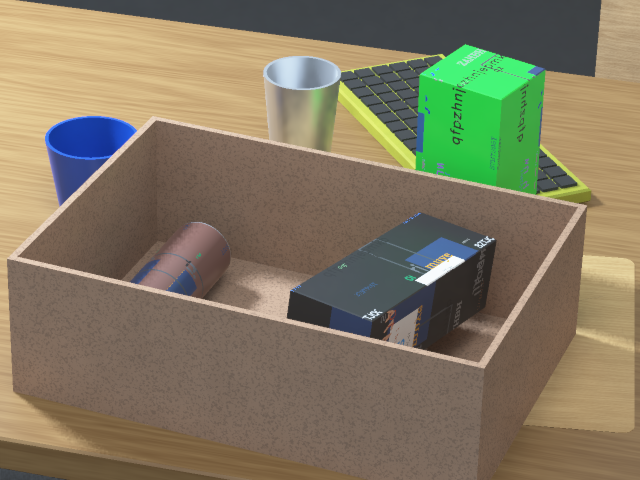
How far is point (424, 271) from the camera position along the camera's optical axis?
188.2cm

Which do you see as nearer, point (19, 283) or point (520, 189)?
point (19, 283)

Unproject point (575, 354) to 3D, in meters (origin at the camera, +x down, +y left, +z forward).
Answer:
(0.092, -0.206, 1.977)

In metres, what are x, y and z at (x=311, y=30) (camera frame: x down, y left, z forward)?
(-0.360, 0.015, 4.203)

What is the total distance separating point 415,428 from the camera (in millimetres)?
1781

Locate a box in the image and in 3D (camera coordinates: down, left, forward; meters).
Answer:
(402, 284), at (0.034, -0.063, 1.856)

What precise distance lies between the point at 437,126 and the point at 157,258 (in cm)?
25.2

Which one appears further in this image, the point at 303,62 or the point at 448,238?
the point at 303,62

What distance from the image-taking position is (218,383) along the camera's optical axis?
1.83m

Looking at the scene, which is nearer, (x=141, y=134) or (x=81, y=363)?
(x=81, y=363)

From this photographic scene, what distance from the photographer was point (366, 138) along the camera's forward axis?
229.6 centimetres

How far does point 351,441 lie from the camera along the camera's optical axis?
180.9cm

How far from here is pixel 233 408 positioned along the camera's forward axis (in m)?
1.84

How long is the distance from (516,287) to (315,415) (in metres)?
0.27

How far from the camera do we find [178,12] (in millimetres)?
4255

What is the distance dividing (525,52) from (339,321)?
2391 millimetres

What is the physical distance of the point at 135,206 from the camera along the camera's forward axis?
2052 millimetres

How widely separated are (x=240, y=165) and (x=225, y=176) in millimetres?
19
